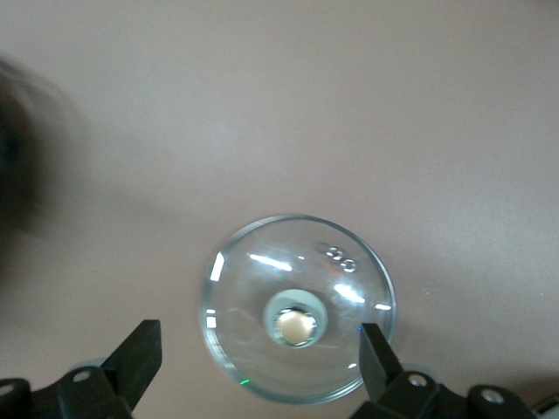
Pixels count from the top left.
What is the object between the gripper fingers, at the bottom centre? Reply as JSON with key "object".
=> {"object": "round clear glass lid"}
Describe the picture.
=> A round, clear, shiny lid with a knob in the middle sits on a plain pale surface between two black gripper fingers, with a dark blurry shape at the left edge.
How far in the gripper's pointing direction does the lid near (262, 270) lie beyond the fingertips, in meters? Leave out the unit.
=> 0.259
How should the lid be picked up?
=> Grip it gently by the central knob and lift it straight up, as it looks like glass and could break.
